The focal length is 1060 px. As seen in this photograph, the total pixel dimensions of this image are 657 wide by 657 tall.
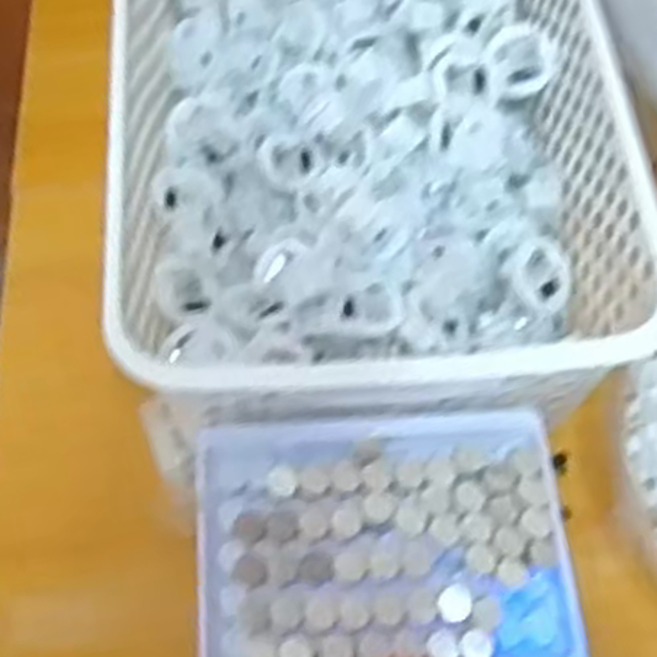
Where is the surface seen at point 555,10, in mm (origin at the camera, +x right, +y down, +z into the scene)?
(107, -150, 500)

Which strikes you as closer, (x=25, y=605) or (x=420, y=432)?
(x=420, y=432)

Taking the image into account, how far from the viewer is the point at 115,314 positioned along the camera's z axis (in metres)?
0.380

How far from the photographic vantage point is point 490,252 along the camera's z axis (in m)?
0.479

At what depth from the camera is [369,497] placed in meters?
0.386

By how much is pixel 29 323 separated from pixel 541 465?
10.24 inches

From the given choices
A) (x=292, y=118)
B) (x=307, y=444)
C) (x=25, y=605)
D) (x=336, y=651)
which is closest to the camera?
(x=336, y=651)

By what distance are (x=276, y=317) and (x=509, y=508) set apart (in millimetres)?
119

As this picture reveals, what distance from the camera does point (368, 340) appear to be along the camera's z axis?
442mm

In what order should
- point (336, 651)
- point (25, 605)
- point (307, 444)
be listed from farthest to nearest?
point (25, 605) → point (307, 444) → point (336, 651)

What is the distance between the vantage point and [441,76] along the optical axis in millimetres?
499

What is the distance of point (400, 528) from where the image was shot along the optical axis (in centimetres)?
38.1

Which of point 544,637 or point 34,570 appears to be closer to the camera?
point 544,637

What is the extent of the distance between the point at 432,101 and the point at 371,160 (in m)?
0.040

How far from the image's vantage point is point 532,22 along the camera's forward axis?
19.91 inches

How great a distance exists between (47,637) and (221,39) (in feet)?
0.997

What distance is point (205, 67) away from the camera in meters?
0.530

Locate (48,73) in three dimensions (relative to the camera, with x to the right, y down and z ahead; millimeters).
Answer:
(-157, -143, 580)

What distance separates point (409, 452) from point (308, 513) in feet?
0.145

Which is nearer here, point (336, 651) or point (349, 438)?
point (336, 651)

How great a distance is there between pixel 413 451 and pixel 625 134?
0.151 metres

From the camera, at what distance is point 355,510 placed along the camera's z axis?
38.5 cm

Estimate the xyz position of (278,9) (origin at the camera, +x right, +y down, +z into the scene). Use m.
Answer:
(-0.027, -0.169, 0.554)
